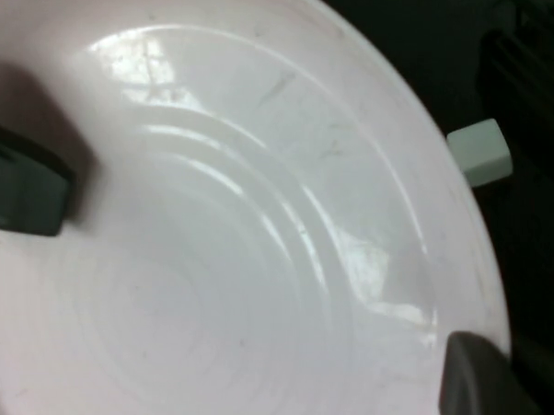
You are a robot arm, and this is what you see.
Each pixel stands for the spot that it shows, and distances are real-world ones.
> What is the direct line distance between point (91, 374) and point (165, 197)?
Around 6.5 cm.
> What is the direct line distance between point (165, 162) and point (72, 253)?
Around 4.5 cm.
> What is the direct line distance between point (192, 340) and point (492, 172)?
Around 30.5 cm.
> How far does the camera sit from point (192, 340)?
Point (192, 340) sits about 16.4 cm away.
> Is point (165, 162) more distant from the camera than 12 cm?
yep
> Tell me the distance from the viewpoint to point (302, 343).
Roughly 15.4 cm from the viewpoint.
